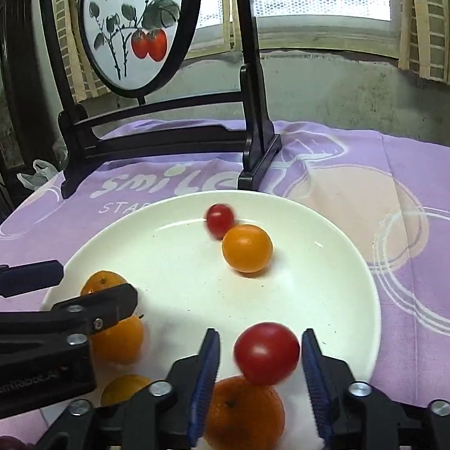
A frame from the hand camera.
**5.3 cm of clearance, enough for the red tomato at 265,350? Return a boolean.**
True

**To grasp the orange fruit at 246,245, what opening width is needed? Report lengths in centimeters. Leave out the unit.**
3.8

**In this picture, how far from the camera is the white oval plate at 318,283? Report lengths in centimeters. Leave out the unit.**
20.3

